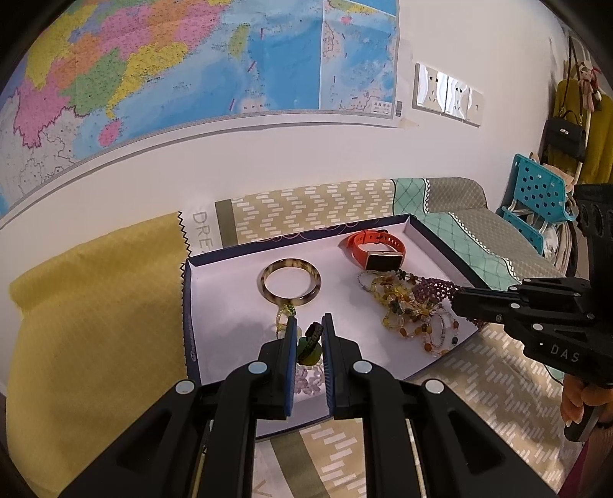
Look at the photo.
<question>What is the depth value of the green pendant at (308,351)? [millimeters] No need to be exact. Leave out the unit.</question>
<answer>118</answer>
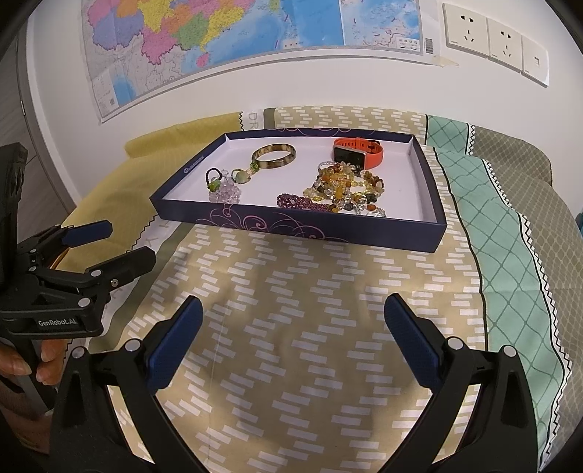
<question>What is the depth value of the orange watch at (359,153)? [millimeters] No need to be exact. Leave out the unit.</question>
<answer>239</answer>
